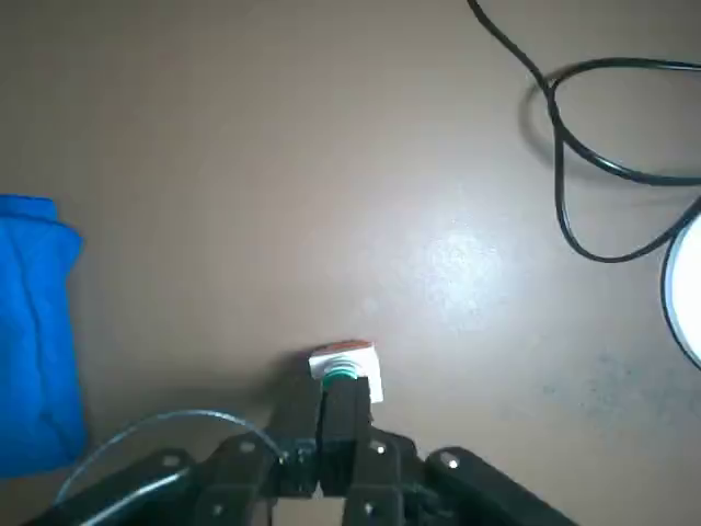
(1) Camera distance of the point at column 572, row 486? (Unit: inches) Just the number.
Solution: 10.7
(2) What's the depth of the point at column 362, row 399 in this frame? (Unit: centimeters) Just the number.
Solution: 12.9
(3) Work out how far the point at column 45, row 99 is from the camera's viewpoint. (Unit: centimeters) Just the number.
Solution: 28.2
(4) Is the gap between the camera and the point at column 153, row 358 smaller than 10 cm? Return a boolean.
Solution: False
